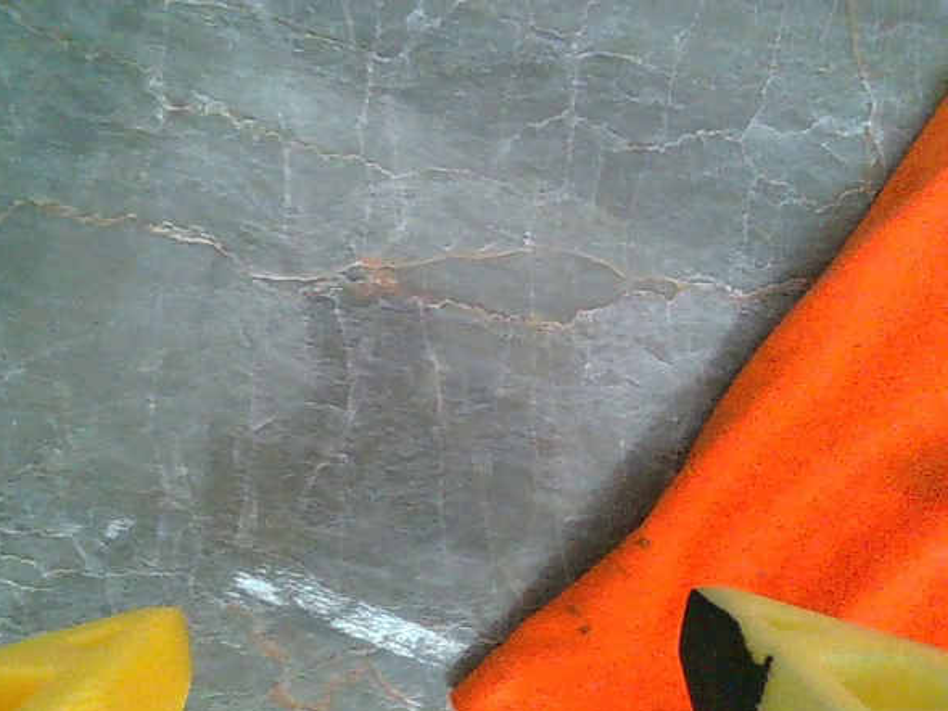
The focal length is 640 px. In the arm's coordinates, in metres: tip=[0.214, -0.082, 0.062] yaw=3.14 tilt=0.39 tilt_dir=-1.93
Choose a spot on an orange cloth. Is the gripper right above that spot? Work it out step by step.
Orange cloth: at (807, 499)
Spot straight below the gripper: (403, 518)
Error right in the image ≈ 0.095 m
Error up in the image ≈ 0.001 m
Image right, in the arm's axes = (cos(yaw), sin(yaw)) = (cos(3.14), sin(3.14)) = (-1.000, 0.002)
Image up, in the arm's axes = (-sin(yaw), cos(yaw)) = (-0.002, -1.000)
Move = error right × image right + error up × image up = 0.095 × (-1.000, 0.002) + 0.001 × (-0.002, -1.000) = (-0.095, -0.001) m
Goal = tip + move = (0.214, -0.082) + (-0.095, -0.001) = (0.119, -0.083) m
Distance to move = √((-0.095)² + (-0.001)²) = 0.095 m
Lined up (within 0.02 m)? 0.095 ≥ 0.02, so no
